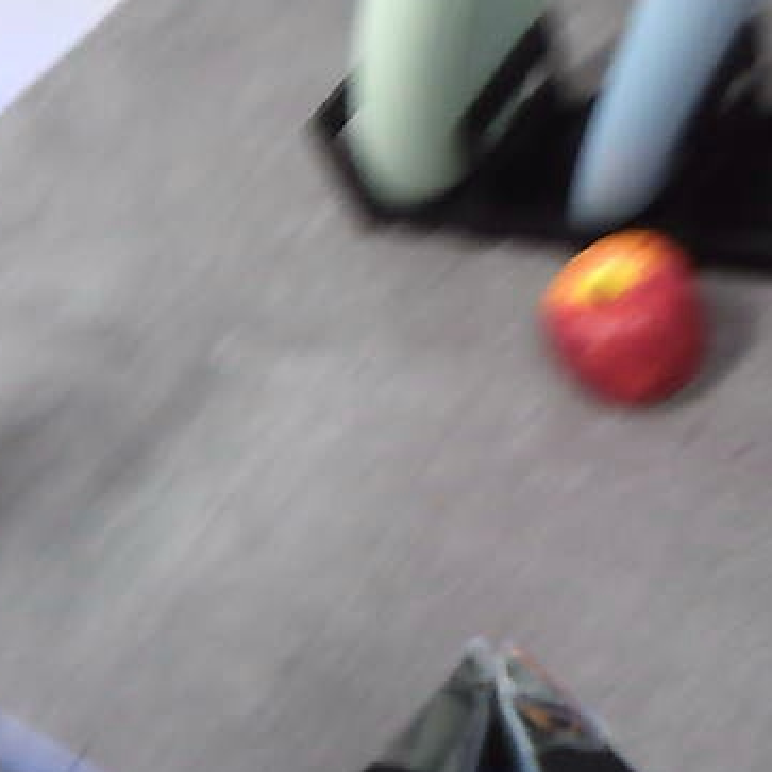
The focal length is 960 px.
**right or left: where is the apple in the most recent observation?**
right

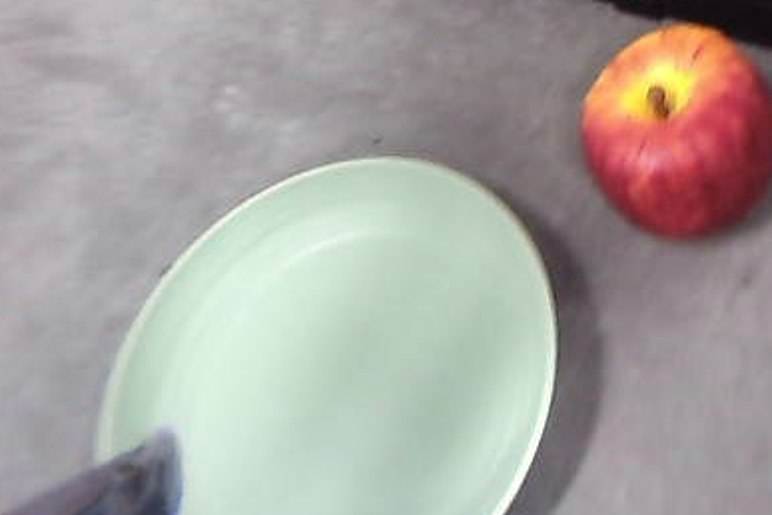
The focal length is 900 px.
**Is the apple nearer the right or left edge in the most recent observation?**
right

